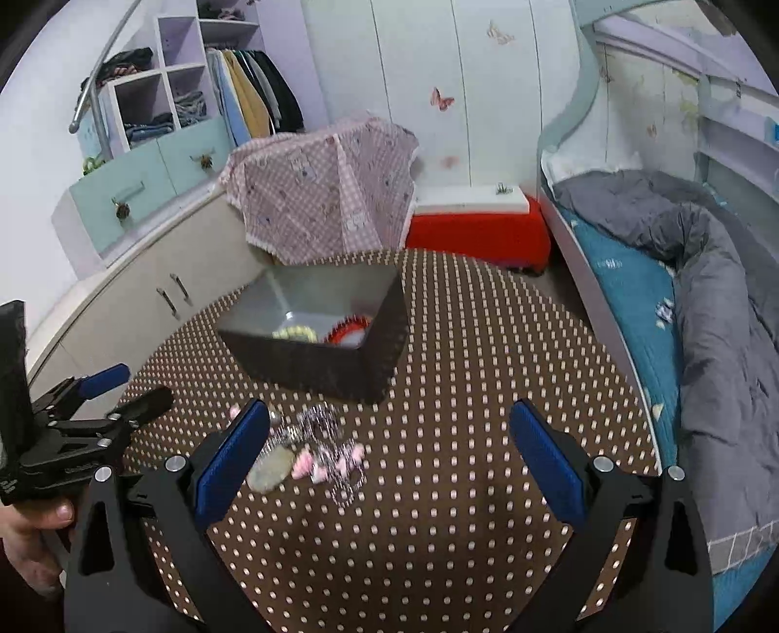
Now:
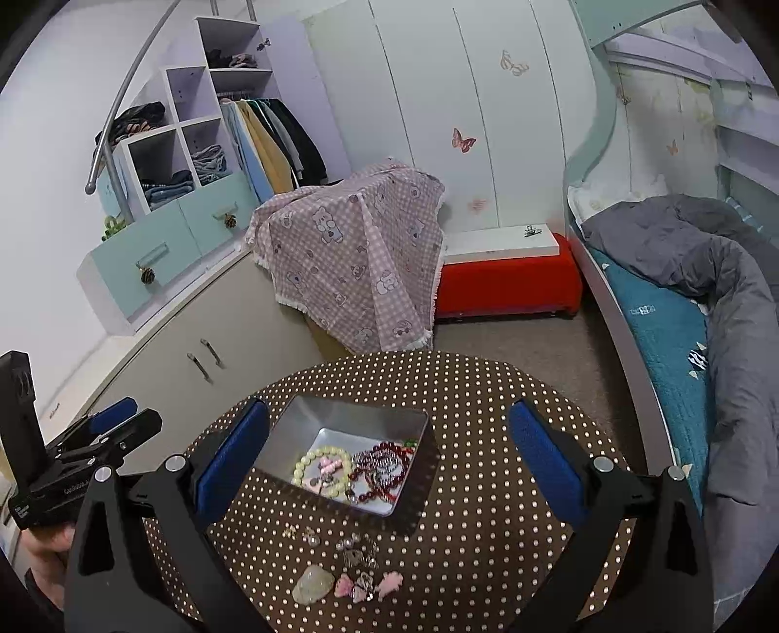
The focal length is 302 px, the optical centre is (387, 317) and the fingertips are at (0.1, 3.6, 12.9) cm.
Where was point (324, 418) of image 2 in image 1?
[292, 299]
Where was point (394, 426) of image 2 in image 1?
[361, 294]
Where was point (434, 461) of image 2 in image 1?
[402, 330]
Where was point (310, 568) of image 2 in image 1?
[268, 446]
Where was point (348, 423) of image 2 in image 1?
[317, 296]
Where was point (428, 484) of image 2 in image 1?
[396, 351]
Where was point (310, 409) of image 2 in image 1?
[280, 287]
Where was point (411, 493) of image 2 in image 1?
[379, 359]
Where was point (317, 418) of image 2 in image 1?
[286, 300]
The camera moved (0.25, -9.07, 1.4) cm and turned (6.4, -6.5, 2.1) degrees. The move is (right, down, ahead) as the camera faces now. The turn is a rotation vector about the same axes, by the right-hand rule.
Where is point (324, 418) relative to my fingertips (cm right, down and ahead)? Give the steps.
Match in image 1: (292, 299)
Lens distortion: too large to triangulate
Depth by eye: about 30.6 cm
Right of the camera: about -6.8 cm
Down from the camera: about 10.8 cm
From the fingertips = (right, down, depth) - fingertips = (-6.8, 10.8, 30.6) - (0.1, 3.6, 12.9) = (-6.9, 7.2, 17.7) cm
Would closing now pinch that exact spot? no
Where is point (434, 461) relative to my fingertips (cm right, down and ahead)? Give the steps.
Match in image 1: (402, 330)
Lens distortion: too large to triangulate
Depth by eye: about 24.5 cm
Right of the camera: about 4.2 cm
Down from the camera: about 12.8 cm
From the fingertips = (right, down, depth) - fingertips = (4.2, 12.8, 24.5) - (0.1, 3.6, 12.9) = (4.1, 9.2, 11.6) cm
Would closing now pinch that exact spot? no
